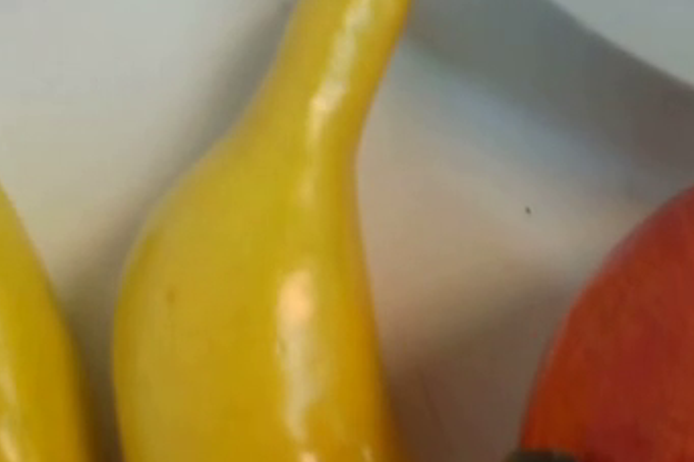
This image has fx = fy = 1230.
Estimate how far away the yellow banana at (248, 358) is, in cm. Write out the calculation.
Real size ~ 3.2 cm
Endpoints: (114, 370), (375, 348)
Size in pixels = sqrt((375 - 114)**2 + (370 - 348)**2) = 262 px
Distance from the camera = focal length * real size / size in pixels = 1230 * 3.2 / 262 = 15.0 cm
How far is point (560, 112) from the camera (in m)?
0.175
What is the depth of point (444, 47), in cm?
17.4
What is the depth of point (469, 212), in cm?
17.6
